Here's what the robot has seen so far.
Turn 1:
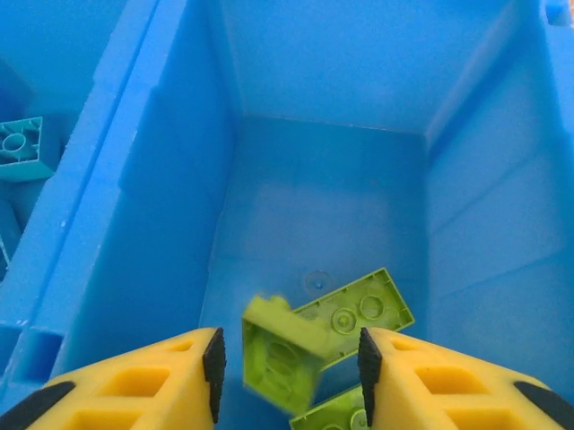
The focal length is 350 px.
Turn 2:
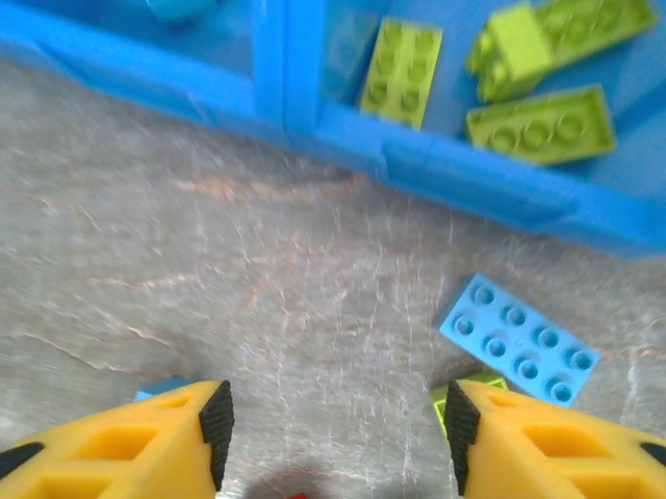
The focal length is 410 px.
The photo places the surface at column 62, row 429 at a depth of 6.7 cm.
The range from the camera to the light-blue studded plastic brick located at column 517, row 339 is 17.8 cm.
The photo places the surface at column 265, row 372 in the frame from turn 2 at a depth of 20.1 cm.
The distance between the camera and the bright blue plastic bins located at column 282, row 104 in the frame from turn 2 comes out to 15.0 cm.
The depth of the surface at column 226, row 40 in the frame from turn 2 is 22.1 cm.
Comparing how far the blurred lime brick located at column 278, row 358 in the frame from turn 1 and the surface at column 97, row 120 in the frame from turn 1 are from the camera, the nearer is the surface at column 97, row 120 in the frame from turn 1.
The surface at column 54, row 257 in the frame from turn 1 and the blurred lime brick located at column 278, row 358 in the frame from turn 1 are 9.3 cm apart.
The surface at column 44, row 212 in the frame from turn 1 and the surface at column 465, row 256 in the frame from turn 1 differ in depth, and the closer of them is the surface at column 44, row 212 in the frame from turn 1.
